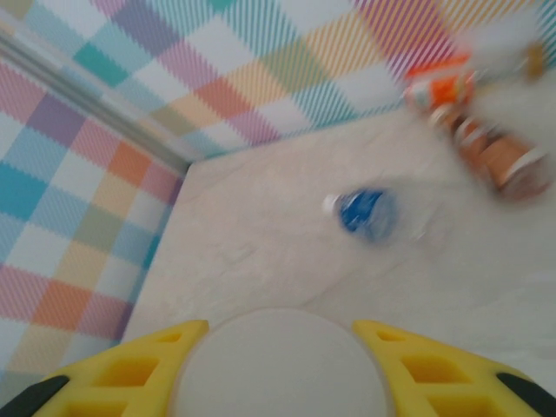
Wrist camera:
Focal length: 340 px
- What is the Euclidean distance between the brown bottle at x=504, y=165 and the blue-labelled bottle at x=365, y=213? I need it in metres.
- 0.148 m
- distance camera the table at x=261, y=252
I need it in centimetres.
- 57.9 cm
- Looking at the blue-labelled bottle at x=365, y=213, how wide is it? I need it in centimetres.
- 8.1 cm
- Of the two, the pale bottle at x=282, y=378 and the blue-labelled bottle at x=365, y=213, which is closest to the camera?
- The pale bottle
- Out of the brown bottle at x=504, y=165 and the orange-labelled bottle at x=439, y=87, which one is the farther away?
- The orange-labelled bottle
